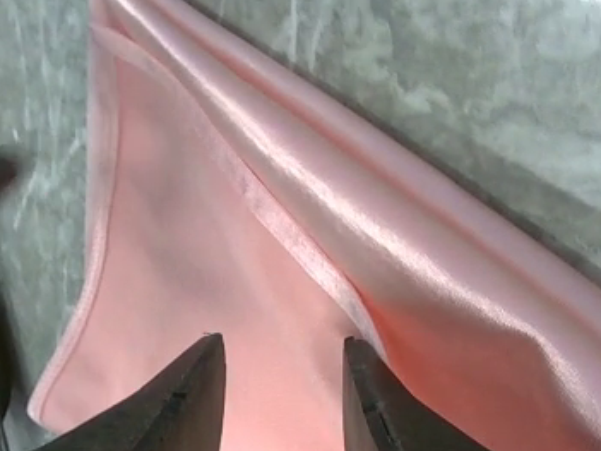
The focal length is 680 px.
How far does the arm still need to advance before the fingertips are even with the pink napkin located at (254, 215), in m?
In the gripper's forward direction, the gap from the tips to the pink napkin located at (254, 215) measures 0.049 meters.
